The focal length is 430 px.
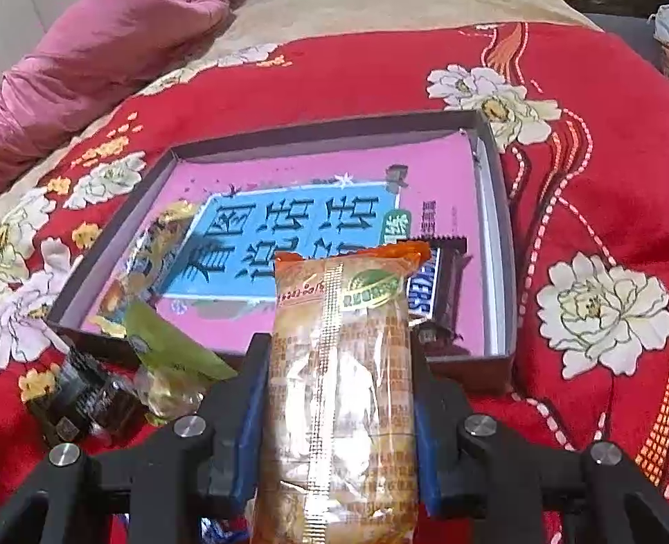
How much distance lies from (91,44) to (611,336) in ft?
2.948

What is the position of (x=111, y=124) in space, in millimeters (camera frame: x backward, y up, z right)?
(-565, 222, -347)

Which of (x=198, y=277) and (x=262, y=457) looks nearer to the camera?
(x=262, y=457)

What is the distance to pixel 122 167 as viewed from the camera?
16.46 inches

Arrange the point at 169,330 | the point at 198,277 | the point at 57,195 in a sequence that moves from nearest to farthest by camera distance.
1. the point at 169,330
2. the point at 198,277
3. the point at 57,195

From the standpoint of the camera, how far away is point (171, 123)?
50.3 cm

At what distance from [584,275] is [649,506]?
0.207 metres

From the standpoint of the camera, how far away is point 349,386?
0.305 feet

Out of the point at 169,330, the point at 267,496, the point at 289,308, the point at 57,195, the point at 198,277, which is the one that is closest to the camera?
the point at 267,496

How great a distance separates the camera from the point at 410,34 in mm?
569

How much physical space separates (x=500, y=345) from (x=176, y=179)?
0.329m

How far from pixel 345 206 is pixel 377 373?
22.5 centimetres

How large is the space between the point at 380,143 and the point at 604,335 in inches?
9.28

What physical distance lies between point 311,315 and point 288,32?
803 millimetres

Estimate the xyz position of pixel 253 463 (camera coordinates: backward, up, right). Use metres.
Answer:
(-0.081, -0.040, -0.017)

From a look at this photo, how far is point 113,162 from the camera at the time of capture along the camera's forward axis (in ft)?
1.490

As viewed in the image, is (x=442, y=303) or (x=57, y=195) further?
(x=57, y=195)

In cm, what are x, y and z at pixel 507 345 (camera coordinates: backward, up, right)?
(-17.8, -3.4, 7.7)

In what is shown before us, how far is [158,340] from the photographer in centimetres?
18.5

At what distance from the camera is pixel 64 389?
22.5 cm

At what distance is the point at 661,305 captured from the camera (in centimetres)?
18.5

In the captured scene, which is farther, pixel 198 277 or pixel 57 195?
pixel 57 195

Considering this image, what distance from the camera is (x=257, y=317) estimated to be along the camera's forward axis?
25.4 cm
